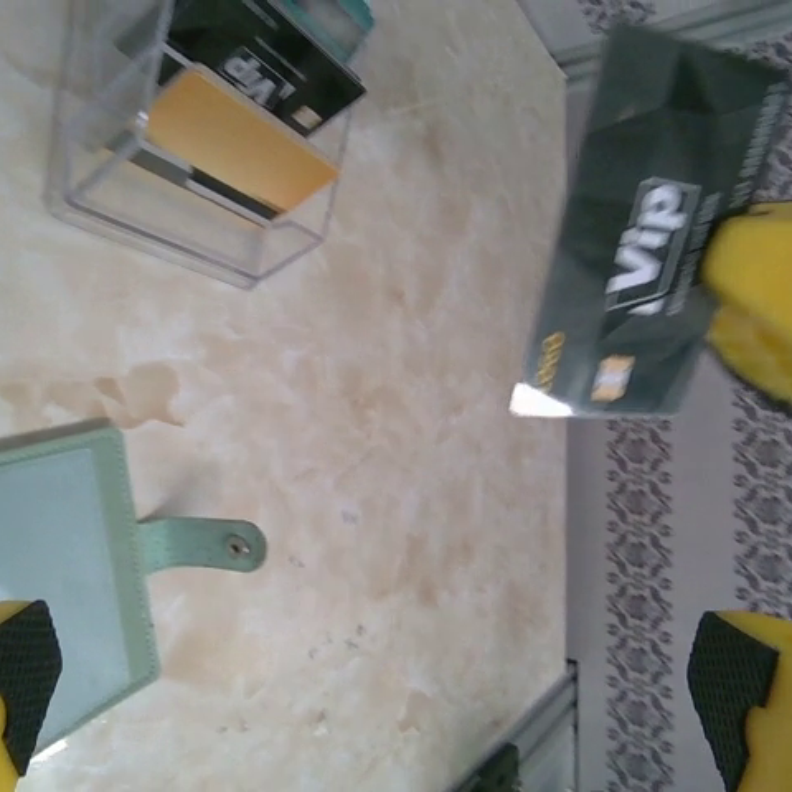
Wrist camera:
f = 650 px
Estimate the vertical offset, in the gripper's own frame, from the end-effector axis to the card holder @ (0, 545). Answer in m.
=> down: 0.063 m
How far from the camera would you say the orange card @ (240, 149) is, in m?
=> 0.254 m
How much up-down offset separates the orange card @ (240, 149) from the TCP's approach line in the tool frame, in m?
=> up: 0.049 m
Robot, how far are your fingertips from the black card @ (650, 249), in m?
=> 0.111 m
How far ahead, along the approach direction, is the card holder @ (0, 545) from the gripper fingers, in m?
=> 0.098 m
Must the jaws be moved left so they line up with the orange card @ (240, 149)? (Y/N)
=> Y
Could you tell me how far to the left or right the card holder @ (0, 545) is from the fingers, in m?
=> left: 0.122 m
